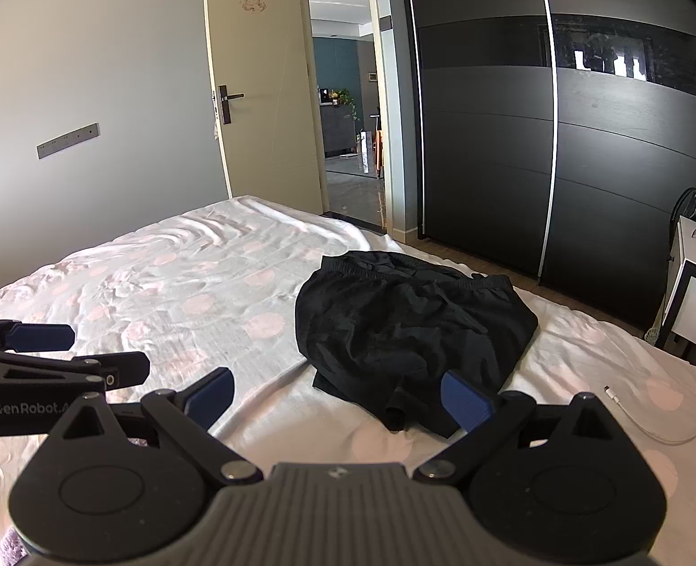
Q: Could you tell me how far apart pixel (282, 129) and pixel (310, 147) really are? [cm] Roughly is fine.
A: Roughly 28 centimeters.
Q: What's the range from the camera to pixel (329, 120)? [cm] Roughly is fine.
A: Approximately 516 centimeters.
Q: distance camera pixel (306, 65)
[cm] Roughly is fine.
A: It's 202 centimeters away.
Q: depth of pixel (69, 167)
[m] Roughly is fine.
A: Pixel (69, 167) sits about 1.41 meters away.
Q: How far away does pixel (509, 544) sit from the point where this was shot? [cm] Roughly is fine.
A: It's roughly 3 centimeters from the lens.
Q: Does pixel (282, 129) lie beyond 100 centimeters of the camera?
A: yes
